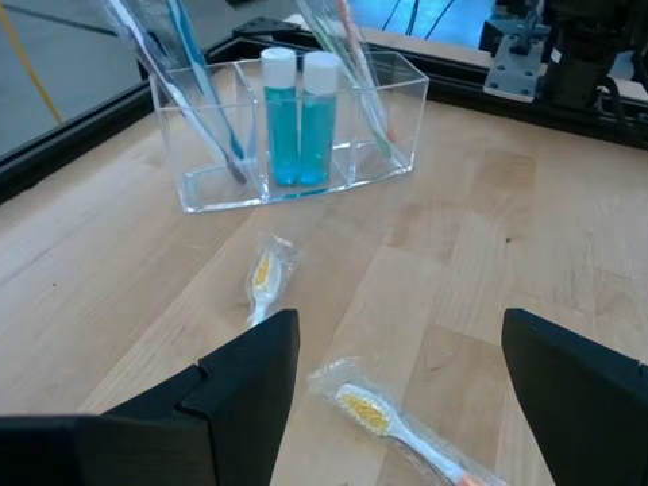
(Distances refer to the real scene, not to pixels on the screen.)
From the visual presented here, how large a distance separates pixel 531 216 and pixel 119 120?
353mm

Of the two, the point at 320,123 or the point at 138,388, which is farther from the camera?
the point at 320,123

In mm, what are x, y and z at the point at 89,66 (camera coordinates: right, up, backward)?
(-1332, 1007, -2601)

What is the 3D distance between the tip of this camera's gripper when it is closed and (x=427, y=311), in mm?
154

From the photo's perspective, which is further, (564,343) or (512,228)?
(512,228)

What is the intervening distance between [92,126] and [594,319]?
39.8cm

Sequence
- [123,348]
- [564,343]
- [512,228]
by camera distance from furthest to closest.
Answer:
1. [512,228]
2. [123,348]
3. [564,343]

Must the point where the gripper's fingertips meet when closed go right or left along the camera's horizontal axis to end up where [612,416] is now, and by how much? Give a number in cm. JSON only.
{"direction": "right", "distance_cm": 2.6}

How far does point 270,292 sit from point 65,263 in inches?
5.11

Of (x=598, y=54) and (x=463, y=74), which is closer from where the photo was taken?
(x=598, y=54)

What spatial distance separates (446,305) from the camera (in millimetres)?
257

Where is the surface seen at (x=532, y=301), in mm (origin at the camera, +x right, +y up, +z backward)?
(129, -36, -260)

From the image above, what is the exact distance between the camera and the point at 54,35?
9.579ft

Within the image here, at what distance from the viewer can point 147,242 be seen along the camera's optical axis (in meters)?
0.294

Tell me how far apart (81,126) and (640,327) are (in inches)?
16.77

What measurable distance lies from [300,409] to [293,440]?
0.015m

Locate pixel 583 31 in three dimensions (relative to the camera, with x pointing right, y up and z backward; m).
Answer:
(0.236, 0.192, -0.378)

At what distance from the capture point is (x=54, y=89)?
2.373 metres

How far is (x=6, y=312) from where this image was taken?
0.251m

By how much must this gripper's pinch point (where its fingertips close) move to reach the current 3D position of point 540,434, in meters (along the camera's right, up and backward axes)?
(0.026, -0.019, 0.023)

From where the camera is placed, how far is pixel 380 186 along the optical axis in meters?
0.344

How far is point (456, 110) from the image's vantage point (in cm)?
44.3

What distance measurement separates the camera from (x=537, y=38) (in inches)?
19.18

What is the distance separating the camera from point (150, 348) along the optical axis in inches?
9.27

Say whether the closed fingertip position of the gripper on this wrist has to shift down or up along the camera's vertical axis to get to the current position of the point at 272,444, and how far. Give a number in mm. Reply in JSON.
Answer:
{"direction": "down", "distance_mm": 19}

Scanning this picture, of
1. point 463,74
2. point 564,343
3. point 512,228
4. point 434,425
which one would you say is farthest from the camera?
point 463,74

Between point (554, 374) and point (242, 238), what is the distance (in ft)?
0.791
